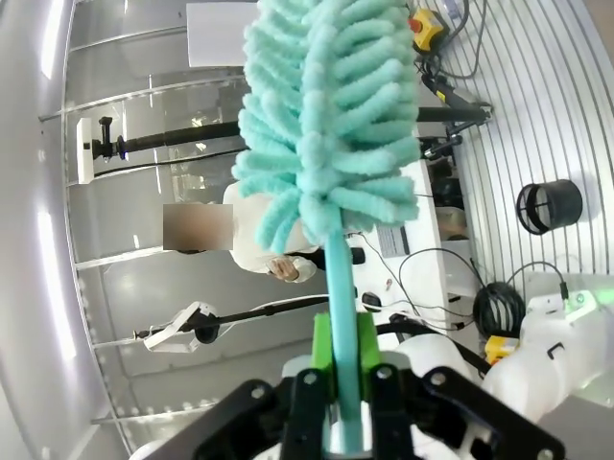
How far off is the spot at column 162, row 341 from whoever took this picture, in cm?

121.7

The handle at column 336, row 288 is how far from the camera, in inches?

5.0

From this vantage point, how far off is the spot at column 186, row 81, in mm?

2511

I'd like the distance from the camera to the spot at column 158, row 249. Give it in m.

2.486

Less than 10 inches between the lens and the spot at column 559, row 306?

no

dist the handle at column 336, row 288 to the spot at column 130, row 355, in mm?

2859

